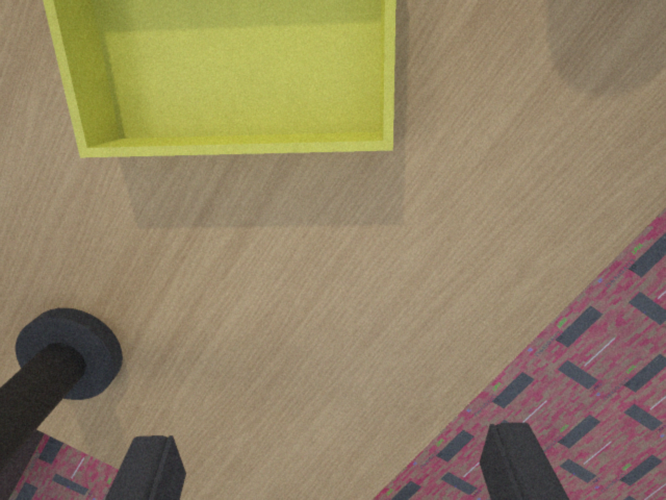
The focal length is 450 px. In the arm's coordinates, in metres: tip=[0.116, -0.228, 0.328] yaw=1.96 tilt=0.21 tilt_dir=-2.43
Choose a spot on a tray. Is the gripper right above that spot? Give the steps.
Tray: pixel (226, 75)
Going straight down, the gripper lands at: (347, 190)
Offset right in the picture ≈ -0.088 m
Offset up in the picture ≈ 0.087 m
Picture right, in the arm's axes = (cos(yaw), sin(yaw)) = (cos(1.96), sin(1.96)) = (-0.379, 0.925)
Picture up, in the arm's axes = (-sin(yaw), cos(yaw)) = (-0.925, -0.379)
Move = offset right × picture right + offset up × picture up = -0.088 × (-0.379, 0.925) + 0.087 × (-0.925, -0.379) = (-0.047, -0.114) m
Goal = tip + move = (0.116, -0.228) + (-0.047, -0.114) = (0.069, -0.342) m
Distance to move = √((-0.047)² + (-0.114)²) = 0.123 m
Lined up (within 0.02 m)? 0.123 ≥ 0.02, so no
